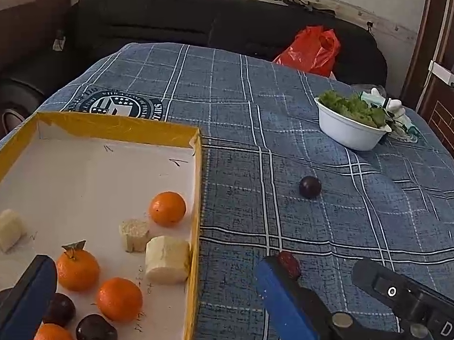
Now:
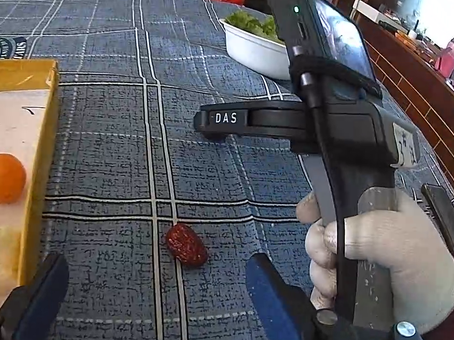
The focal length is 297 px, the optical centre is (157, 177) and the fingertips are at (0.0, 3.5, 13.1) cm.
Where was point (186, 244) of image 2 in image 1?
[290, 265]
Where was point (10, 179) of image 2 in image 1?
[177, 210]
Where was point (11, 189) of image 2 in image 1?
[176, 217]
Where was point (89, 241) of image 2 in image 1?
[225, 256]
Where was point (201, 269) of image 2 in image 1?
[296, 282]
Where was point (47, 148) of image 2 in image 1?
[198, 192]
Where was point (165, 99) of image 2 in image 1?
[275, 165]
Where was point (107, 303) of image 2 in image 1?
[234, 296]
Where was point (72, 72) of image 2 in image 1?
[206, 137]
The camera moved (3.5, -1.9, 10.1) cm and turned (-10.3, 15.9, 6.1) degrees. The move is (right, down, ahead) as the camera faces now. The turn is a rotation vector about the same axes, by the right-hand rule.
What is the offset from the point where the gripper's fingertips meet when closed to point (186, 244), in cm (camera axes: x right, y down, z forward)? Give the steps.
In image 1: (290, 265)
Lens distortion: too large to triangulate
Estimated depth ~ 18.0 cm
Right of the camera = (x - centre x) * depth / focal length = (186 - 157) * 18.0 / 297 = 1.8 cm
Down from the camera = (y - centre y) * depth / focal length = (244 - 177) * 18.0 / 297 = 4.1 cm
Offset = (right, down, depth) - fingertips = (1.8, 4.1, 18.0) - (0.0, 3.5, 13.1) = (1.8, 0.6, 4.9) cm
Would the fingertips close on that exact spot? no
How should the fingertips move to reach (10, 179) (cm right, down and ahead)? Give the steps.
In image 1: (177, 210)
Lens distortion: too large to triangulate
Estimated depth ~ 17.2 cm
Right of the camera ~ -9.3 cm
Down from the camera ~ 0.1 cm
Offset = (right, down, depth) - fingertips = (-9.3, 0.1, 17.2) - (0.0, 3.5, 13.1) = (-9.3, -3.4, 4.1) cm
Would the fingertips close on that exact spot? no
